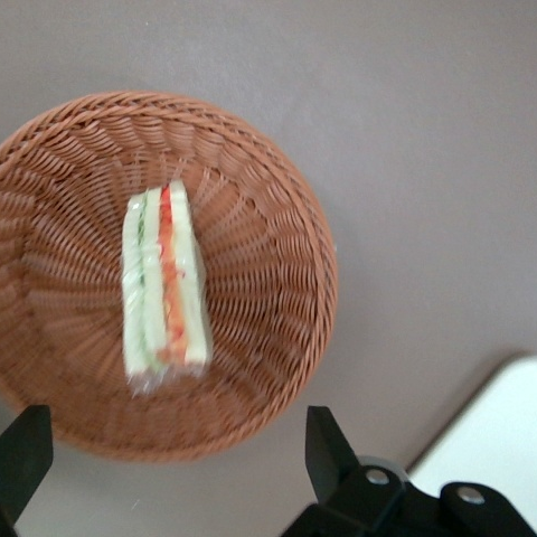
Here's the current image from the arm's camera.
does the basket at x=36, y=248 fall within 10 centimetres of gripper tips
nope
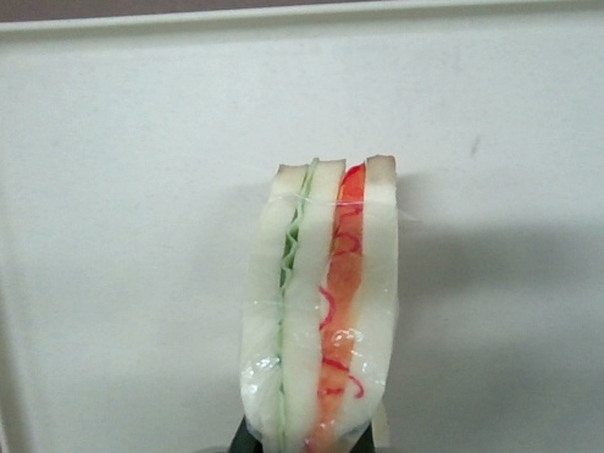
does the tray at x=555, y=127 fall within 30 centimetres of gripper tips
yep
